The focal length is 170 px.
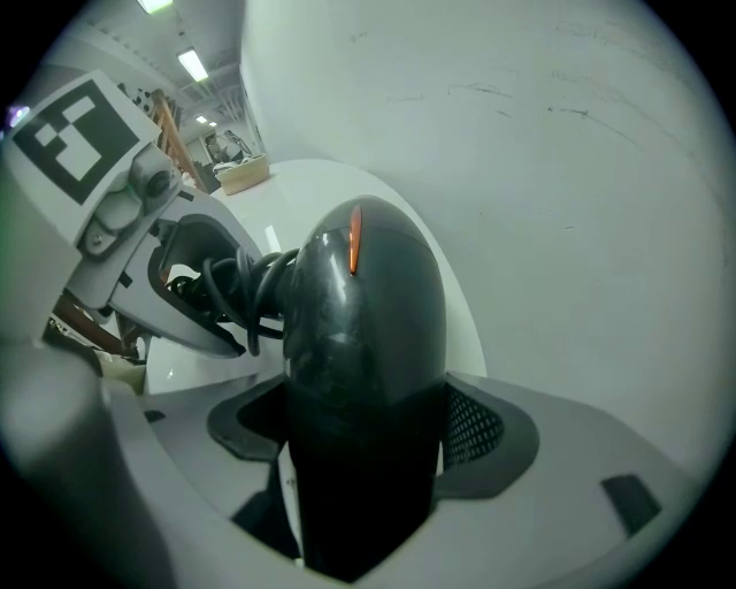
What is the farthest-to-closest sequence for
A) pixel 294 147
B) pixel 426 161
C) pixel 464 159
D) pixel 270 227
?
pixel 294 147 → pixel 270 227 → pixel 426 161 → pixel 464 159

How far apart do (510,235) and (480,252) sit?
0.201 feet

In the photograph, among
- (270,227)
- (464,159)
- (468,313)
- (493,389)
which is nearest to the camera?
(493,389)

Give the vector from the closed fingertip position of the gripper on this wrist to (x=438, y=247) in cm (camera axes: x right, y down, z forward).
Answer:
(9.1, -10.6, 9.2)

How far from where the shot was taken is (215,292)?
8.6cm

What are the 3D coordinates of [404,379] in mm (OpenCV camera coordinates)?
(17, 42, 77)

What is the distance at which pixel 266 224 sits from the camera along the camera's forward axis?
0.968ft

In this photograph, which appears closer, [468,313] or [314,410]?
[314,410]

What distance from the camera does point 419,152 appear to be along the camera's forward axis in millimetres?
250

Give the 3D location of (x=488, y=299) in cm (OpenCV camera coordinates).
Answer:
(21.6, 1.5, 27.8)

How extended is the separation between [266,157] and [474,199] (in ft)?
2.164

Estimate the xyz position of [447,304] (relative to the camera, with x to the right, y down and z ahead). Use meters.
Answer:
(0.073, 0.012, 0.152)

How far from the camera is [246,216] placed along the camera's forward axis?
33.6cm

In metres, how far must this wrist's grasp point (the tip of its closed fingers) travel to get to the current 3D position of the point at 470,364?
0.088

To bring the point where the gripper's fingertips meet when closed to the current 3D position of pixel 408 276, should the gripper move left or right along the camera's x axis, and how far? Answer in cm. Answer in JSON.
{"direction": "right", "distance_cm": 2.8}

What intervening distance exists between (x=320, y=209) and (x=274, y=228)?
9.0 cm

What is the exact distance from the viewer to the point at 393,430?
0.238ft

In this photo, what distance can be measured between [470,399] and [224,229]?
7.88 inches

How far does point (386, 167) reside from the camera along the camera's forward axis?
34.0 cm

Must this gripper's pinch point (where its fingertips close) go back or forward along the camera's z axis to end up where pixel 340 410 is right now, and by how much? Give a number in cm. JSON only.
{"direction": "back", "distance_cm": 3.5}

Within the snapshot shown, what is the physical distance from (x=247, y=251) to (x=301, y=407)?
134 millimetres

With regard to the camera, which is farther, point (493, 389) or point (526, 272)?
point (526, 272)

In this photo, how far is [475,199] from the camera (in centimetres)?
21.7

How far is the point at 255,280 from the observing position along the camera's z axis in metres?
0.130

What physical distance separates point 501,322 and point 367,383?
12.15 inches

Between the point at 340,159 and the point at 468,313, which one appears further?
the point at 340,159

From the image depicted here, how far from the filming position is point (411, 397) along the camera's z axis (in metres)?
0.078
